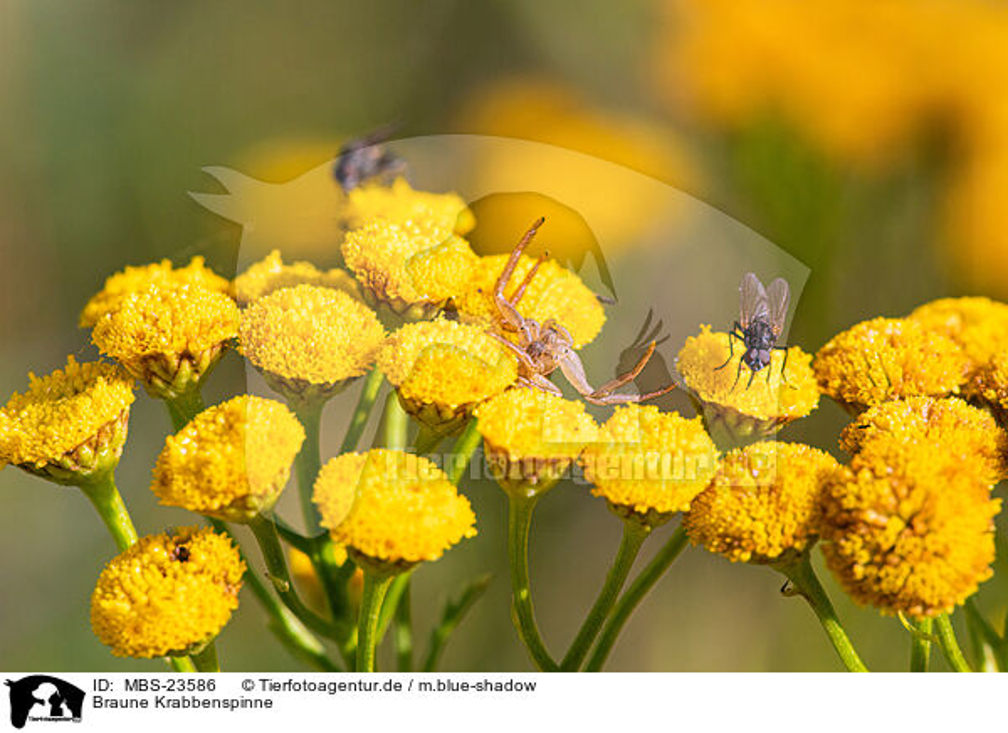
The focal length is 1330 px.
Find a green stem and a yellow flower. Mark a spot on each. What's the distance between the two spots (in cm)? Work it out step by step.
Green stem: pixel (523, 580), depth ≈ 7.9 cm
Yellow flower: pixel (909, 528), depth ≈ 7.0 cm
Gap across the image ≈ 2.1 cm
Depth gap = 7.9 − 7.0 = 0.9 cm
Total distance = √(gap across the image² + depth gap²) = √(2.1² + 0.9²) = 2.3 cm
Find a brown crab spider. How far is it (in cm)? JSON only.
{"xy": [555, 343], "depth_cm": 8.1}
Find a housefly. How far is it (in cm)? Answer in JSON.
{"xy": [760, 325], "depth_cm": 8.3}
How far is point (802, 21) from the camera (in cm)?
11.8
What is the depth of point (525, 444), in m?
0.075
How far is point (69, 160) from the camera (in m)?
0.108
